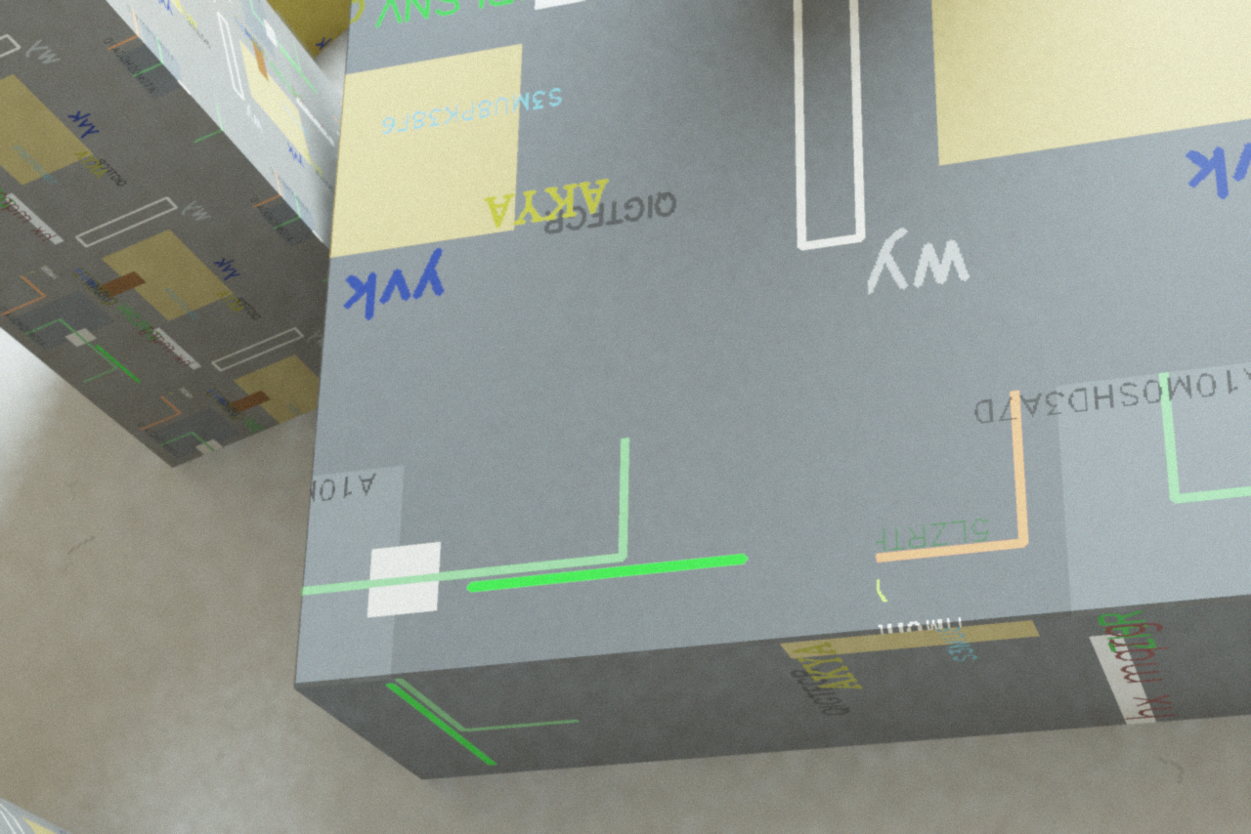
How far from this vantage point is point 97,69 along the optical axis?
16.96 inches

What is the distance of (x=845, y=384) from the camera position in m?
0.435

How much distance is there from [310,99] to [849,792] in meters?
0.200

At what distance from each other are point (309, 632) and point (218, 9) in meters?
0.135

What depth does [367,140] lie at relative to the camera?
0.495 meters

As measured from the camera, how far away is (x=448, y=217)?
48.0 centimetres

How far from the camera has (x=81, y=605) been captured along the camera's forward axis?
549 millimetres

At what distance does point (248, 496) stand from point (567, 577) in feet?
0.445

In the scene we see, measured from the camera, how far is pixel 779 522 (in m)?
0.427

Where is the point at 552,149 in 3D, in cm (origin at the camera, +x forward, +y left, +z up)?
(47.9, 1.5, 5.5)

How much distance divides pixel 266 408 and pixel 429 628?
12.1cm

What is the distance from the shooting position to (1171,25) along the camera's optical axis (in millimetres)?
445

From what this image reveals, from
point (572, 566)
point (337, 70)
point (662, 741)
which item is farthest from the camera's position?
point (337, 70)

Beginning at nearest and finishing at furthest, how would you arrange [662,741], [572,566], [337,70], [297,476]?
[572,566] → [662,741] → [297,476] → [337,70]

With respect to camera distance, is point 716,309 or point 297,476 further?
point 297,476

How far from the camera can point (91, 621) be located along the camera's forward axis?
0.546 m

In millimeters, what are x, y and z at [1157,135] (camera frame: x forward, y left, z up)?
(436, -100, 53)

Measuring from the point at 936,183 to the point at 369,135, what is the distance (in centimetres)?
12.6

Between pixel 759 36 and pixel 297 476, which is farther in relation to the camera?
pixel 297 476

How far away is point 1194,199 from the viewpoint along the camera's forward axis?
1.404 ft

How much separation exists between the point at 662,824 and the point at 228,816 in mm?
101

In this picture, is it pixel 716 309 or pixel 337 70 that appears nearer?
pixel 716 309

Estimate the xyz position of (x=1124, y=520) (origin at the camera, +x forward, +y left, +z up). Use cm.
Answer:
(40.6, -8.8, -1.8)
